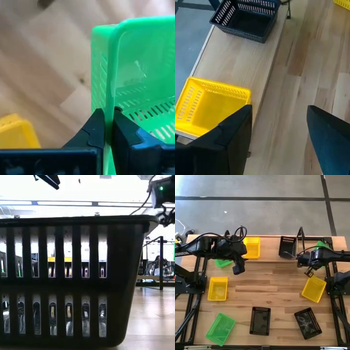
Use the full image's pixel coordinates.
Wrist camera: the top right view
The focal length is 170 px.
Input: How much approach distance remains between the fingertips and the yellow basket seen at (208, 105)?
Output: 10.1 inches.
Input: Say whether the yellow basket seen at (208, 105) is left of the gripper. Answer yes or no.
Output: Yes.
